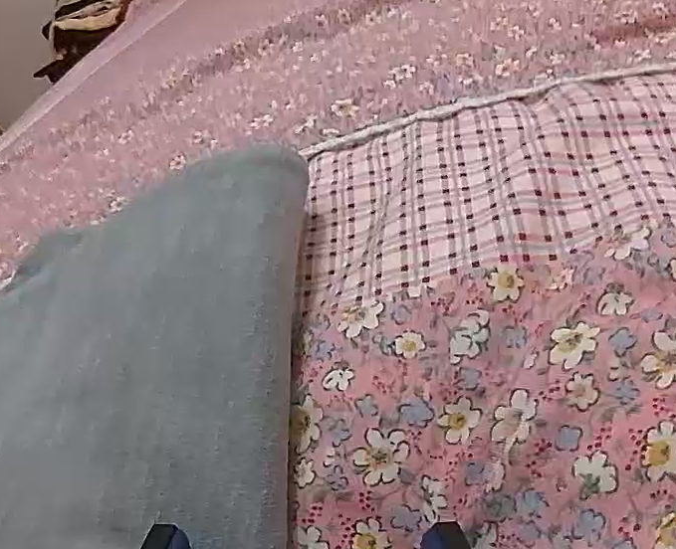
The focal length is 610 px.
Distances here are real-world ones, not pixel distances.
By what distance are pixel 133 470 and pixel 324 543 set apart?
48 millimetres

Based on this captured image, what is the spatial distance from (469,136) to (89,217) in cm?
17.9

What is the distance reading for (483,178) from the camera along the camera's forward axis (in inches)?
6.37

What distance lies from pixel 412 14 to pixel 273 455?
0.254 metres

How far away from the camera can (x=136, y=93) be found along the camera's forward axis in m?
0.431

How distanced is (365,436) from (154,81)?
0.401 meters

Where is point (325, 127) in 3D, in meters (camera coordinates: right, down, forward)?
(-0.004, -0.055, 0.225)

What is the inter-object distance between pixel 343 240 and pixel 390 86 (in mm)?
94

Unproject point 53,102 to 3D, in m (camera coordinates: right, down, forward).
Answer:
(-0.417, -0.273, 0.829)

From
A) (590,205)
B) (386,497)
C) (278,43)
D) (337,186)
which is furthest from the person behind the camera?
(278,43)

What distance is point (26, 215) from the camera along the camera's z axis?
0.322m

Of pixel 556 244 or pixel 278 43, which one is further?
pixel 278 43

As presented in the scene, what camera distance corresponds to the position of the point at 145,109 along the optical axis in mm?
375

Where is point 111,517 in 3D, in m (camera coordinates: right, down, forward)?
(-0.050, 0.052, 0.120)

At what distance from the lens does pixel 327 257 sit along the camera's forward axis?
16.2 centimetres

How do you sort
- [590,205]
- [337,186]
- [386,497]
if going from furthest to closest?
[337,186] → [590,205] → [386,497]

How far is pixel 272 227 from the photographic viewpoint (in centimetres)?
16.2

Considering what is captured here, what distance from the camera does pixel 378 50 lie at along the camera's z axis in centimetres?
27.3

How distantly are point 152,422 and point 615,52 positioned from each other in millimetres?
193

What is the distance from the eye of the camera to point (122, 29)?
134.0 cm

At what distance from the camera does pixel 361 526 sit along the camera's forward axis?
0.353ft

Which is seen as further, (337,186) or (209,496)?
(337,186)

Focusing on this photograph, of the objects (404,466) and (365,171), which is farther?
(365,171)
